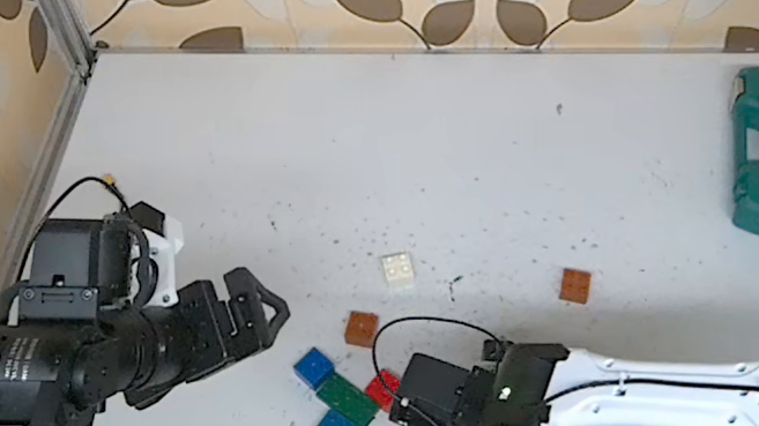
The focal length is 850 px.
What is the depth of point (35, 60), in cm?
116.4
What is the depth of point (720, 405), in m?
0.509
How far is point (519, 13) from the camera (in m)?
1.207
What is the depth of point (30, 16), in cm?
115.4
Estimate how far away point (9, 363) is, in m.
0.477
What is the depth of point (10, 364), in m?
0.477
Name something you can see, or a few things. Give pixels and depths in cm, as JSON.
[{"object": "dark green lego brick", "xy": [349, 401], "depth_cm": 89.8}, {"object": "blue lego brick", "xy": [313, 366], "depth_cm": 91.5}]
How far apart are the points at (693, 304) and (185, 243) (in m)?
0.596
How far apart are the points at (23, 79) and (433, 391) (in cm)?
77.5
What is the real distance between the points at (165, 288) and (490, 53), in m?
0.718
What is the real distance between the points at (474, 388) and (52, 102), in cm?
84.6
